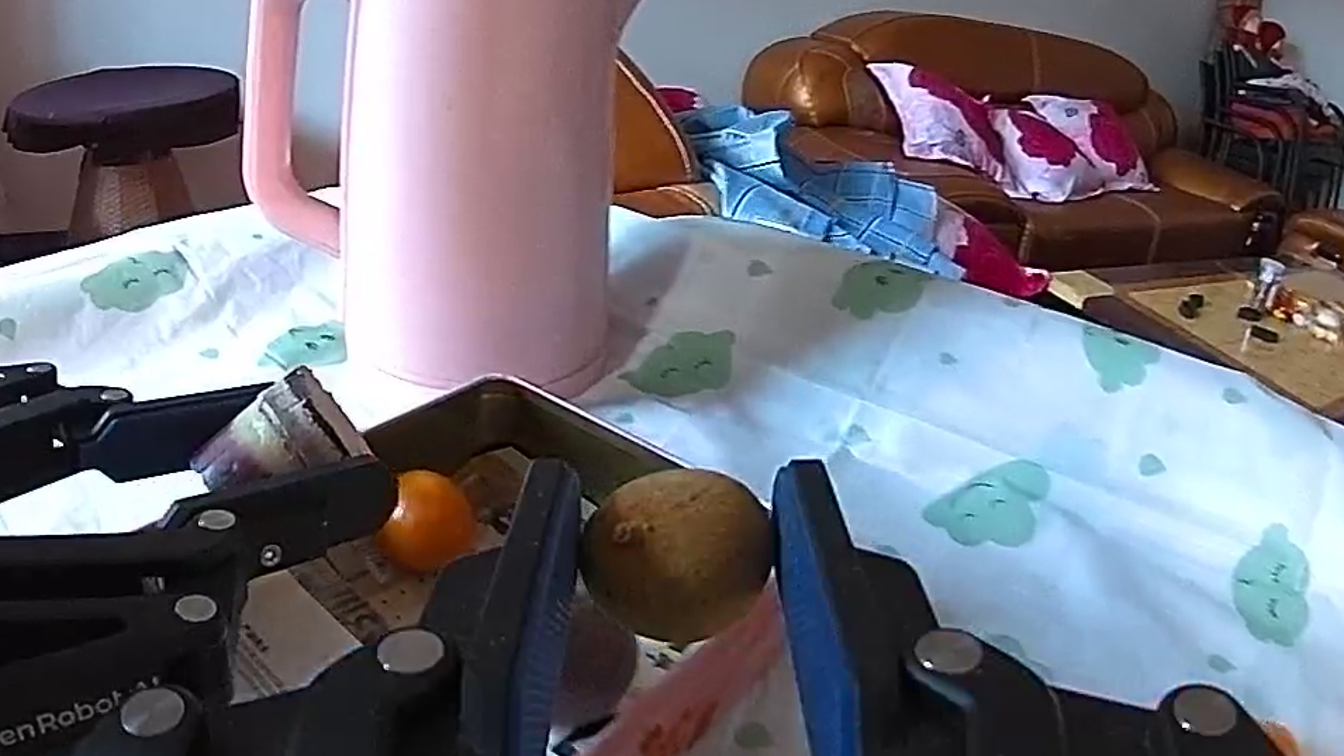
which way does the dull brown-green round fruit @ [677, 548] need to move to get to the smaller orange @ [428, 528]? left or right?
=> left
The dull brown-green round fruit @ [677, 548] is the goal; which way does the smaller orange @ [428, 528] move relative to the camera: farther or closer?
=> closer
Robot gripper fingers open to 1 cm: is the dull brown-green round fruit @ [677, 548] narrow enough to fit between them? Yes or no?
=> no
